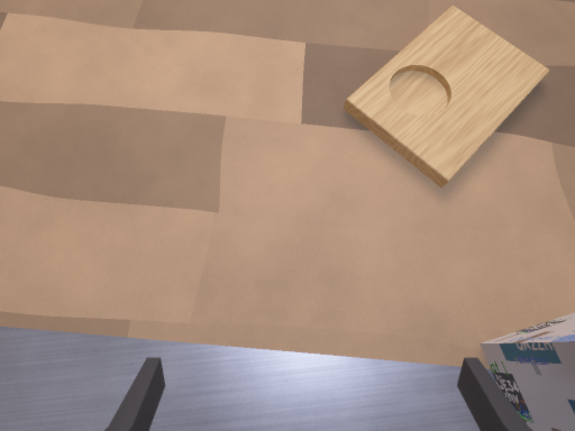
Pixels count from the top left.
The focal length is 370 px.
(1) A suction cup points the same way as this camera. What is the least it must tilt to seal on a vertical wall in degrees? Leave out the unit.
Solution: 70
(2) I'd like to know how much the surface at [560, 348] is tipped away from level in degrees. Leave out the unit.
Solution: 90
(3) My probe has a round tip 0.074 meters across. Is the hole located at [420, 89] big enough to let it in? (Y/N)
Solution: N.
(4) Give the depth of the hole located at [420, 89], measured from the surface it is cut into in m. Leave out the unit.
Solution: 0.005
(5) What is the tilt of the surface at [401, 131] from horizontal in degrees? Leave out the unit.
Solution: 0
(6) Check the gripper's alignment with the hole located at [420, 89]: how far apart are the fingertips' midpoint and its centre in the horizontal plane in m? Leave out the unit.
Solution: 0.156
